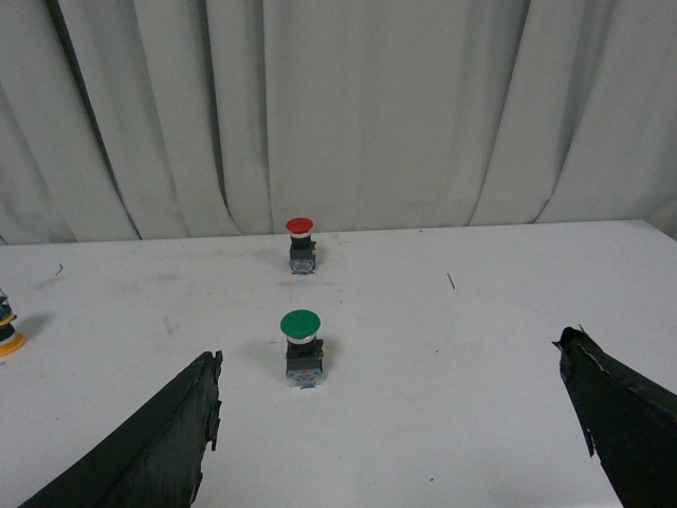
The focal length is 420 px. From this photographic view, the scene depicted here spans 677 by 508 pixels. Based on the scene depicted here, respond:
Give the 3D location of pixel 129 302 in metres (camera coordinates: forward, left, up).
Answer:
(0.562, 0.281, -0.058)

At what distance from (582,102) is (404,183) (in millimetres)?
273

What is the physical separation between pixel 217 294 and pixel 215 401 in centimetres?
49.3

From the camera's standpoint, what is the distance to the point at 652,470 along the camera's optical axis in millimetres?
74

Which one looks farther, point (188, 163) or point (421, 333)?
point (188, 163)

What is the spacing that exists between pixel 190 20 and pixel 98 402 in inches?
17.72

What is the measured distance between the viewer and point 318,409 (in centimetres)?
40.4

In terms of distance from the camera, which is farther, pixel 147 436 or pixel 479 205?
pixel 479 205

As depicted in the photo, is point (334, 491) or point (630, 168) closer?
point (334, 491)

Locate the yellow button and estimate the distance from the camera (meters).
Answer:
(6,337), 0.480 meters

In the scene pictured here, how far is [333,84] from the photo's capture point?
56.1cm

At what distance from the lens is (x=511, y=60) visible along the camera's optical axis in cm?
56.1

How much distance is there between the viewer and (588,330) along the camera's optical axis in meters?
0.492

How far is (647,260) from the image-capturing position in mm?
617

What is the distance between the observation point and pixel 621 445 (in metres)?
0.081

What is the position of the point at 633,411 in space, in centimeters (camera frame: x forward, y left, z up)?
(7.7, -5.4, -2.8)

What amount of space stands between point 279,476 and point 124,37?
54.1 centimetres

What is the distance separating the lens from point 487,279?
584 millimetres
